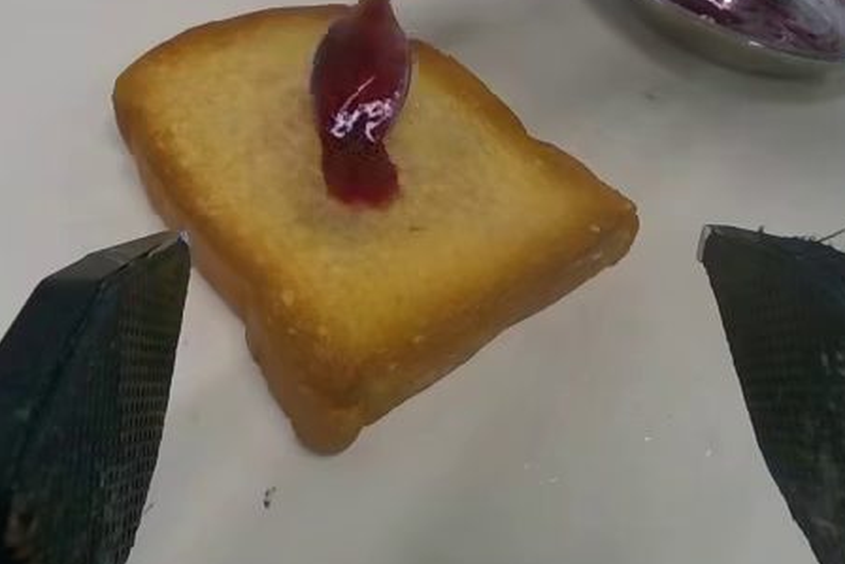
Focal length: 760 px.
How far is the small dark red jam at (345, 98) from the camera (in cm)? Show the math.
Physical size ~ 2.3 cm
Endpoints: (313, 95), (400, 103)
Apparent size = sqrt((400 - 313)**2 + (103 - 95)**2) = 87 px
Distance = focal length * physical size / apparent size = 760 * 2.3 / 87 = 20.1 cm
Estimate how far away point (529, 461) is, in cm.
17.8
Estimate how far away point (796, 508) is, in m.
0.082
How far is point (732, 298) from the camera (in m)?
0.092
